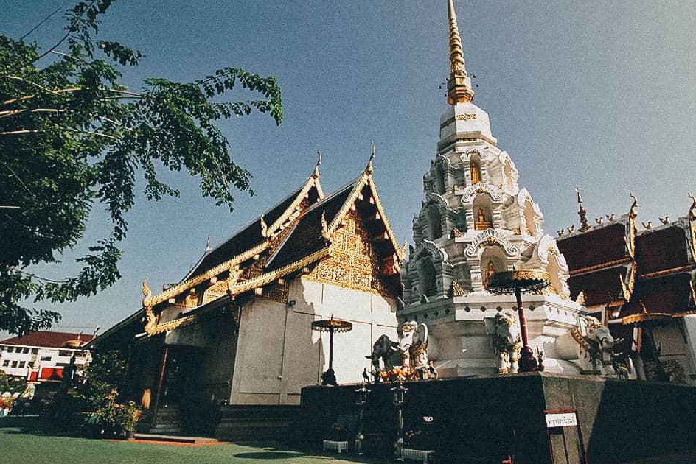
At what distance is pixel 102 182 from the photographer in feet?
26.1

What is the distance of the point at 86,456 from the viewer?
767 cm

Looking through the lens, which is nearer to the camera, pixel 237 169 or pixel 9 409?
pixel 237 169

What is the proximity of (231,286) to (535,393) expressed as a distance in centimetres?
750

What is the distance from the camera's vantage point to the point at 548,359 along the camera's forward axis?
8.99 m

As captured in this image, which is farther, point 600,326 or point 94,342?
point 94,342

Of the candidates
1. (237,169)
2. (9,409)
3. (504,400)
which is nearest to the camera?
(504,400)

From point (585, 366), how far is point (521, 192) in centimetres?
444

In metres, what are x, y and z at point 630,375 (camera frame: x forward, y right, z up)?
(9.99, 6.75, -3.44)

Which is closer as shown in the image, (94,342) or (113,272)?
(113,272)

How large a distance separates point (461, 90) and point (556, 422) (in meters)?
10.8

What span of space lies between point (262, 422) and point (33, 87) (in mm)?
8871

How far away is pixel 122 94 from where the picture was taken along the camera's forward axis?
5.89 meters

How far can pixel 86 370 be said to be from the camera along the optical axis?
12725 mm

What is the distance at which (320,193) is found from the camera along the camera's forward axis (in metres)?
16.5

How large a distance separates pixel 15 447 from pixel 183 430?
153 inches

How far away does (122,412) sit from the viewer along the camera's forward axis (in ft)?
36.3

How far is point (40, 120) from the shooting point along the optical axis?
653 cm

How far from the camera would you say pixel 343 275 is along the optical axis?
13.9 metres

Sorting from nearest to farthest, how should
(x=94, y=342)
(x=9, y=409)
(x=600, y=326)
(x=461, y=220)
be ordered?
(x=600, y=326)
(x=461, y=220)
(x=94, y=342)
(x=9, y=409)

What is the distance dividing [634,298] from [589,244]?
2.78m

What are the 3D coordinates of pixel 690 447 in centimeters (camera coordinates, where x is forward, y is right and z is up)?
(883, 725, -456)

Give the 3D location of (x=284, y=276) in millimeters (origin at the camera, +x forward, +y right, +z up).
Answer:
(12080, -1754, -1247)
